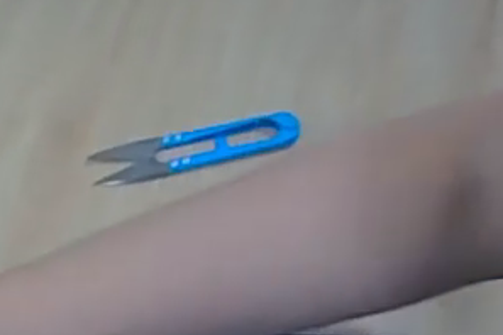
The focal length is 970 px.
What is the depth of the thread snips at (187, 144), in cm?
55.5
